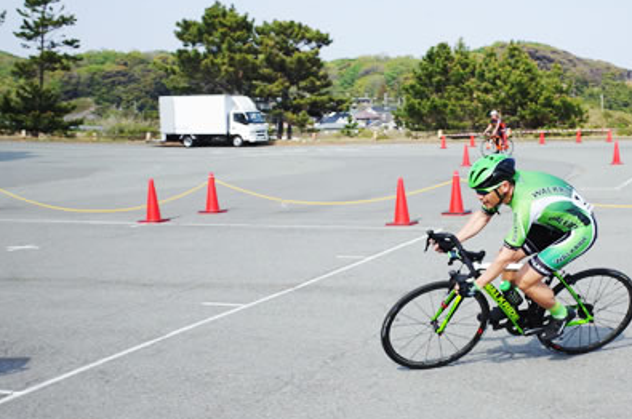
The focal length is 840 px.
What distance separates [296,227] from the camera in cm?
1634

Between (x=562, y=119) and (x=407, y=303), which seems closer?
(x=407, y=303)

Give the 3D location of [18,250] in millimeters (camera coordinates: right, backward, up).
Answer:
(-4858, -14746, -698)

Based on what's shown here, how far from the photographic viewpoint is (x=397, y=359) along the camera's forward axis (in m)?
6.69

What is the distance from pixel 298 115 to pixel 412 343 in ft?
211

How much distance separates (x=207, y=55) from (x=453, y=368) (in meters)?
71.4

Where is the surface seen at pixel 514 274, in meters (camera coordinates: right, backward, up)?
(1.59, -6.59, -0.52)

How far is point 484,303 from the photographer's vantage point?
22.1 feet

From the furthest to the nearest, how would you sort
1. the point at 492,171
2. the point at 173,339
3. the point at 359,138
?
the point at 359,138 > the point at 173,339 > the point at 492,171

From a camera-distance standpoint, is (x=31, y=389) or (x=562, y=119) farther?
(x=562, y=119)

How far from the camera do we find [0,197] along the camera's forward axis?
24.8 meters

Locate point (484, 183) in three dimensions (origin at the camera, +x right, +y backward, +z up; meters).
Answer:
(1.28, -6.31, 0.20)

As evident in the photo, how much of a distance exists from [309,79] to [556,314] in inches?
2596

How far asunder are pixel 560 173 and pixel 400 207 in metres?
11.6

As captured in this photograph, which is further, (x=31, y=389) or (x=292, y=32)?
(x=292, y=32)

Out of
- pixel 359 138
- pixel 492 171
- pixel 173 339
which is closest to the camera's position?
pixel 492 171

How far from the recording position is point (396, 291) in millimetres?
9850

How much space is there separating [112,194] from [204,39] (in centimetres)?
5398

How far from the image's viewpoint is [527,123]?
67.2 m

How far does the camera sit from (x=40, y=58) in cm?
8104

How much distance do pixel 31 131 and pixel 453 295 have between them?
74897 millimetres

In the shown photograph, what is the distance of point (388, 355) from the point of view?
22.4 ft

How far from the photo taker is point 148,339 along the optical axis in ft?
27.2
